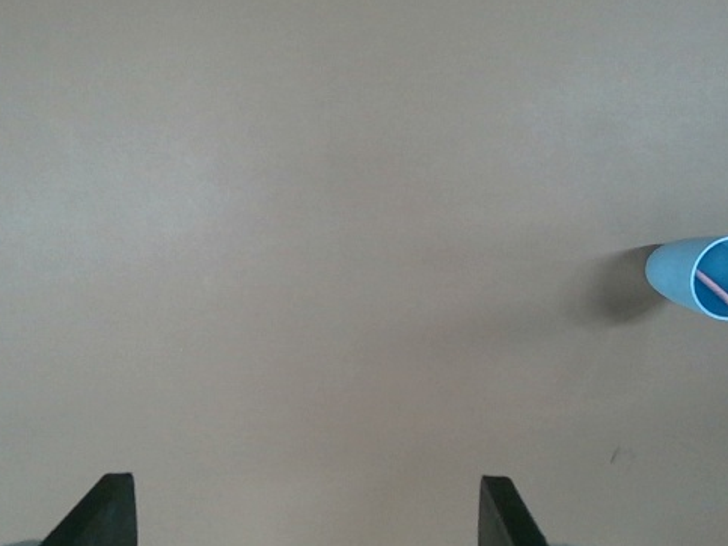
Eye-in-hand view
Judging by eye, the cup at (716, 278) is 59.8 centimetres from the camera.
The distance between the lens and pixel (356, 489) is 64.6 centimetres.
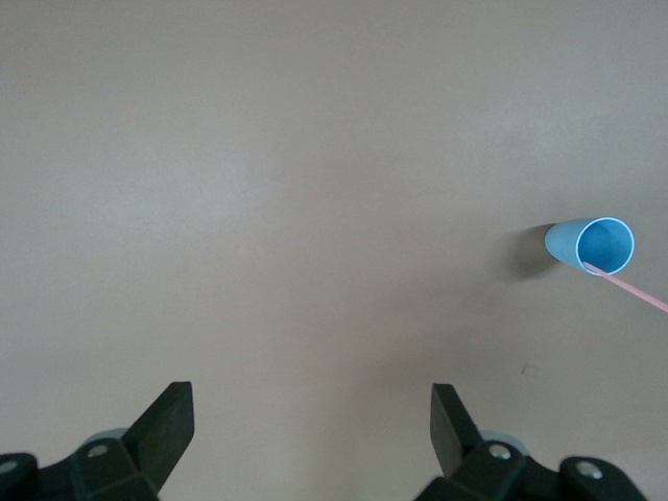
Judging by eye, the cup at (593, 245) is 58.7 centimetres from the camera.
The distance between the lens and pixel (240, 486) is 67.2 centimetres.
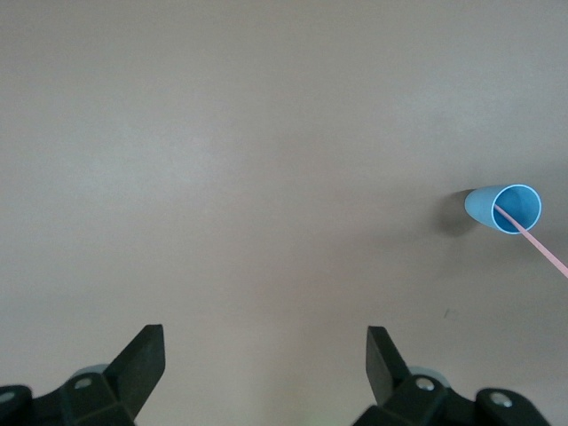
Judging by eye, pixel (231, 191) is 61.6 centimetres from the camera.
The distance between the lens and the cup at (505, 209) is 58.7 centimetres.
